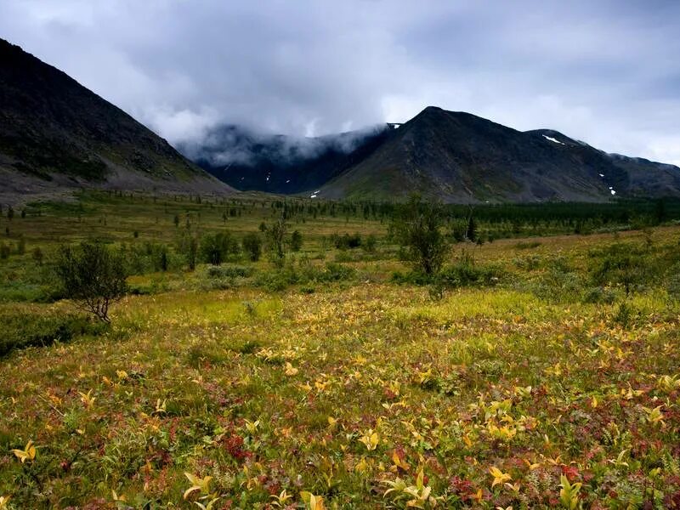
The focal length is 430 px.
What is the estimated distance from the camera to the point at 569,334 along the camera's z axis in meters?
11.6

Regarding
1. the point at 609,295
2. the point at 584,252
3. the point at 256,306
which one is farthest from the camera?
the point at 584,252

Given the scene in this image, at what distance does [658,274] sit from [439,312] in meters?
15.8

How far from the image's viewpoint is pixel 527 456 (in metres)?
5.54

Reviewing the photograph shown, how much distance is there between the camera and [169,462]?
646 cm

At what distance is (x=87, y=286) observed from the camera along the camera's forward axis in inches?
744

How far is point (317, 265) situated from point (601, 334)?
31858 millimetres

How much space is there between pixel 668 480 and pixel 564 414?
80.1 inches

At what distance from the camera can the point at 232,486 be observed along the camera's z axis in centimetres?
547

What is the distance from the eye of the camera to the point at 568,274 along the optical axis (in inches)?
1064

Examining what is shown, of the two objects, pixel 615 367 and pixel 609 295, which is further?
pixel 609 295

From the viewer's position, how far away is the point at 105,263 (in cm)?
1950

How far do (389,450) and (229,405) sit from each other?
11.6ft

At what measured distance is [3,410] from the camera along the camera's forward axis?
8.76m

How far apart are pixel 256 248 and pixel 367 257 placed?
17.1 metres

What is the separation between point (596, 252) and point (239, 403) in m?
39.0

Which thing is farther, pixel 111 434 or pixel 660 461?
pixel 111 434

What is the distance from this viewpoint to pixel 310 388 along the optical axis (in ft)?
28.1

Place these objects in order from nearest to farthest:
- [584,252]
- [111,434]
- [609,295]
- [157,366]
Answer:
[111,434] → [157,366] → [609,295] → [584,252]

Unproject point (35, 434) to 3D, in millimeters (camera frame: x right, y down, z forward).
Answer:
(-4980, 2946, 7282)

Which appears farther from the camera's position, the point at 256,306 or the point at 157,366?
the point at 256,306

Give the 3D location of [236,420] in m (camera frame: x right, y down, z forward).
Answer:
(-1.78, 2.86, 7.58)

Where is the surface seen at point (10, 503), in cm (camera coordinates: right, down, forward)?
(-403, 305, 546)
